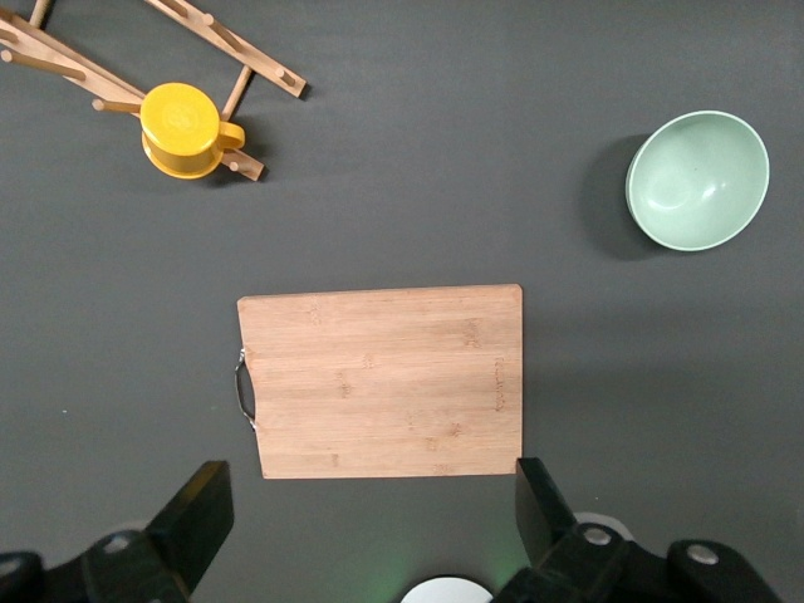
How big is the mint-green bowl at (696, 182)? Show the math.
Actual span ≈ 13.4 cm
Opposite edges: (658, 130), (739, 231)
Span in pixels = √((739 − 658)² + (231 − 130)²) = 129 px
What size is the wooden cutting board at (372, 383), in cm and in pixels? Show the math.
Actual span ≈ 32.6 cm
Opposite edges: (254, 388), (522, 378)
Span in pixels = √((522 − 254)² + (388 − 378)²) = 268 px
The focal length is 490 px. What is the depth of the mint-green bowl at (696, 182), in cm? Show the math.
Depth = focal length × actual span / span in pixels = 490 × 13.4 / 129 = 50.9 cm
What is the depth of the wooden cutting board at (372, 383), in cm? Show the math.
Depth = focal length × actual span / span in pixels = 490 × 32.6 / 268 = 59.6 cm
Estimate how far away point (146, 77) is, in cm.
53.0
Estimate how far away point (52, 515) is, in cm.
66.6
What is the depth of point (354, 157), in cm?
54.0
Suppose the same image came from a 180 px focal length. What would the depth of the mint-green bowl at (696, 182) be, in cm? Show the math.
Depth = focal length × actual span / span in pixels = 180 × 13.4 / 129 = 18.7 cm
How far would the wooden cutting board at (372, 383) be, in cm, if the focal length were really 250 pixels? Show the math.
Depth = focal length × actual span / span in pixels = 250 × 32.6 / 268 = 30.4 cm
